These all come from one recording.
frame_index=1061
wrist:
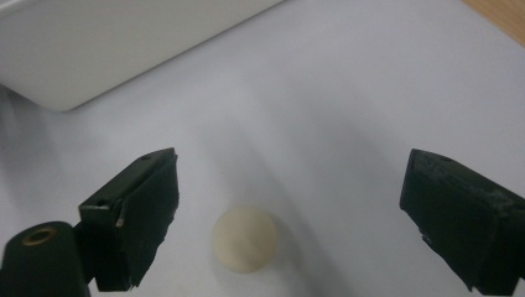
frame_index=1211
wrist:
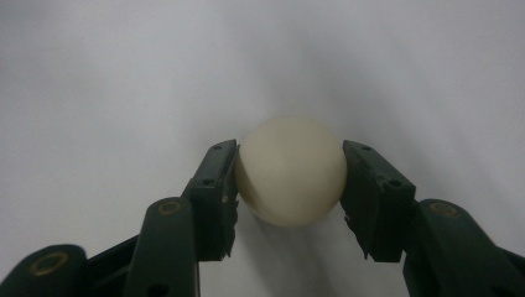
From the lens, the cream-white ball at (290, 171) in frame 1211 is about 72 mm away.
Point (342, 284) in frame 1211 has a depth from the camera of 123 mm.
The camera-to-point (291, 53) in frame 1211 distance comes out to 137 mm.
